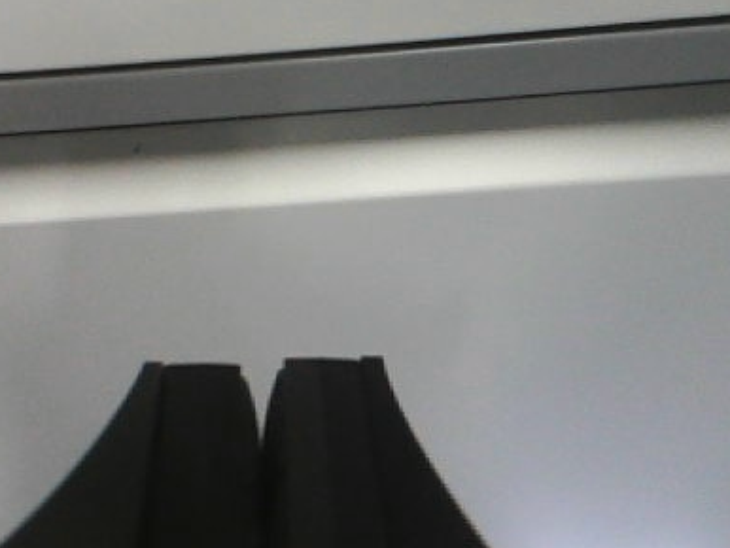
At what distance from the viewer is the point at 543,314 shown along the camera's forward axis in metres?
0.268

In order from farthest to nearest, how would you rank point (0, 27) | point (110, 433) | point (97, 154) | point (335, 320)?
point (335, 320) > point (97, 154) > point (0, 27) > point (110, 433)

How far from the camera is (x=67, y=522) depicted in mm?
78

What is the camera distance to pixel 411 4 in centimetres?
20.9

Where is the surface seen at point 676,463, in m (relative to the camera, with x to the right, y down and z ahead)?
(0.096, 0.058, 0.313)

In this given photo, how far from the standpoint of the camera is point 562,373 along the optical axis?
0.283 metres

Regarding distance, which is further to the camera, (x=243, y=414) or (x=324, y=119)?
(x=324, y=119)

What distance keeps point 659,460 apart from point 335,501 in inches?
9.70

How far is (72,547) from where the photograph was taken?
75mm

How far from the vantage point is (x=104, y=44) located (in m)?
0.207

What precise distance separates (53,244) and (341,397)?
15.8cm

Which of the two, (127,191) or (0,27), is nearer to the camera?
(0,27)

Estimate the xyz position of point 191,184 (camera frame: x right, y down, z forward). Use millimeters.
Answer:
(-44, -23, 235)

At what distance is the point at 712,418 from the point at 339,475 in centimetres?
23.7

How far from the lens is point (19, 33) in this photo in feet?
0.668

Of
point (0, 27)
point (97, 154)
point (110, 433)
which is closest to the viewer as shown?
point (110, 433)

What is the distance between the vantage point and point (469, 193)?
0.789 feet

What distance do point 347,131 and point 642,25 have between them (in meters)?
0.073

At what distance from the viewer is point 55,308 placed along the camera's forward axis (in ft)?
0.823

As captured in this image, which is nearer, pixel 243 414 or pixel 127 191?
pixel 243 414

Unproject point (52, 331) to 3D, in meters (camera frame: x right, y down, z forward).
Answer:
(-0.087, 0.016, 0.256)

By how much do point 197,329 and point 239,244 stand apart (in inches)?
1.23

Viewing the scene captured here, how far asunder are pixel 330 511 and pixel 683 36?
0.576 feet
